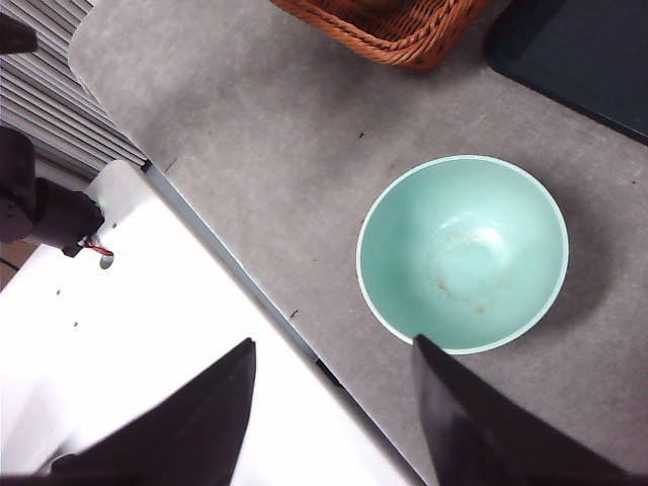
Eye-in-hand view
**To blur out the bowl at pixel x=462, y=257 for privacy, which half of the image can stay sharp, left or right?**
left

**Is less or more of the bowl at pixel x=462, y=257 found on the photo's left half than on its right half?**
less

